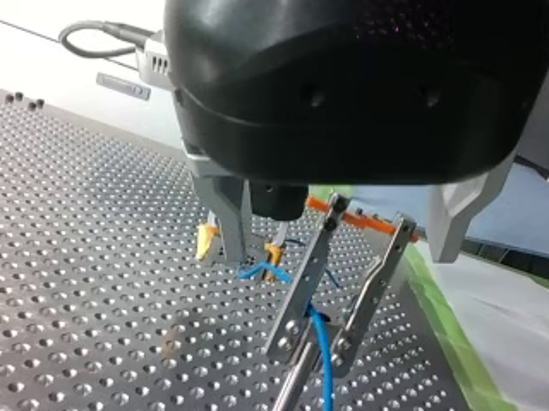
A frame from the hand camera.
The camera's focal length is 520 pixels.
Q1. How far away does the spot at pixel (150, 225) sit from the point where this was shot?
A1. 508 millimeters

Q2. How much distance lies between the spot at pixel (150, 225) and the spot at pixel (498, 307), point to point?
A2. 451 millimeters

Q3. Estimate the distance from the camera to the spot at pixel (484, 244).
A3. 895 millimeters

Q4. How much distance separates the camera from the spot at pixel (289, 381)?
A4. 188 millimeters

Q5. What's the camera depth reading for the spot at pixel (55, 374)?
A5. 286 millimeters

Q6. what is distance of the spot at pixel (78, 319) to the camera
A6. 338 millimeters

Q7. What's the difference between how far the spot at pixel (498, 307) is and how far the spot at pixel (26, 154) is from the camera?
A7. 94 millimeters

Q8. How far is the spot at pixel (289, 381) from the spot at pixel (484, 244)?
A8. 795 millimeters

